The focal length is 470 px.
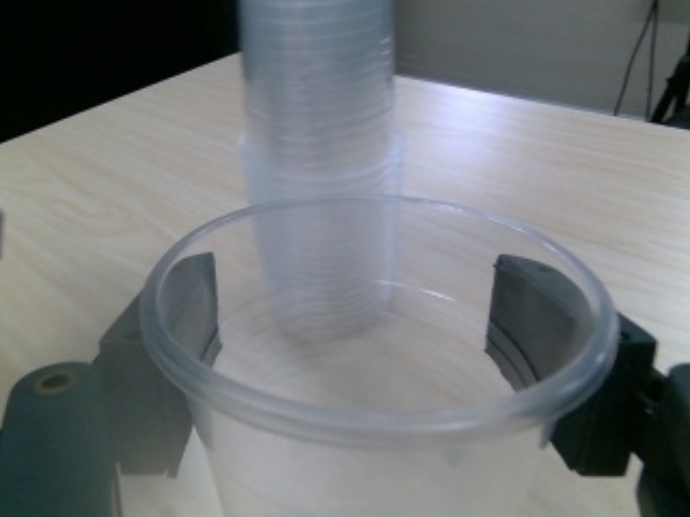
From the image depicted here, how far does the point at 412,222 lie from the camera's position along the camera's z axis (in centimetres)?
13.5

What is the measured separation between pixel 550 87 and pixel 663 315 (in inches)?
55.33

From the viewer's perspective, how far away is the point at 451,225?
12.5 centimetres

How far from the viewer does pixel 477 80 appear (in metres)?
1.573

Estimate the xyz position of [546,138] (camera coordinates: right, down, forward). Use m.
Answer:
(0.164, -0.098, 0.394)

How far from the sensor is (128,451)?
76mm

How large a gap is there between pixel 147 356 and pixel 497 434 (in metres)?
0.052

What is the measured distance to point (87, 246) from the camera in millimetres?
296

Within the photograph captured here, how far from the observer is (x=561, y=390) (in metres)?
0.066

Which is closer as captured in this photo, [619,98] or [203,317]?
[203,317]

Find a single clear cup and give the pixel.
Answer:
[376, 356]

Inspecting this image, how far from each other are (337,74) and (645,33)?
1408mm

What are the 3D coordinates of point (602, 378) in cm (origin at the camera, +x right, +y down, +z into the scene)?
(3.7, 1.7, 7.0)

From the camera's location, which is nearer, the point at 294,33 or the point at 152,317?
the point at 152,317

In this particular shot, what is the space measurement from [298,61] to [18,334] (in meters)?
0.209

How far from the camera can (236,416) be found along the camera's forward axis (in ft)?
0.203

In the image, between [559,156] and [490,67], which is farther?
[490,67]

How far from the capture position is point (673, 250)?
28.1 cm
